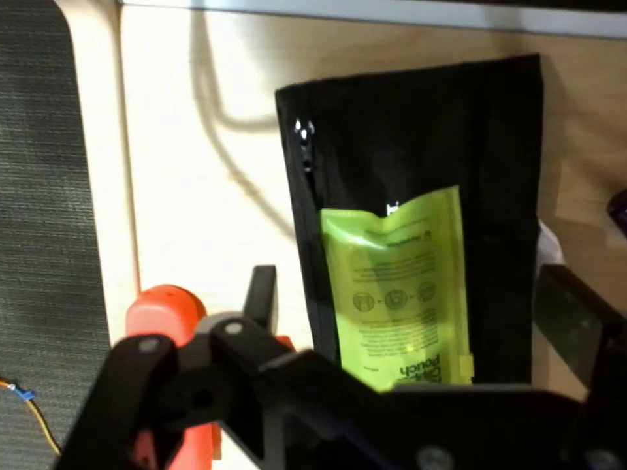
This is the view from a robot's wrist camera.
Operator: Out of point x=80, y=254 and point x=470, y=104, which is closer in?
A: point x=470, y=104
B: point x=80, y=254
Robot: A: point x=470, y=104
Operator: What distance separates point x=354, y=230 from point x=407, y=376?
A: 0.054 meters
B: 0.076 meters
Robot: B: 0.076 meters
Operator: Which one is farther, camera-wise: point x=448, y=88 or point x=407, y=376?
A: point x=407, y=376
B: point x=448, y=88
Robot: A: point x=407, y=376
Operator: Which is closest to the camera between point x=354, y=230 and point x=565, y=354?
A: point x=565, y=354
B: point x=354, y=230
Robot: A: point x=565, y=354
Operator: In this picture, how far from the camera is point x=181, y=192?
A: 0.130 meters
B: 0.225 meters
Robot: B: 0.225 meters
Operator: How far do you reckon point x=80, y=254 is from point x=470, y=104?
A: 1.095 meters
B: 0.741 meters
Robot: A: 1.095 meters
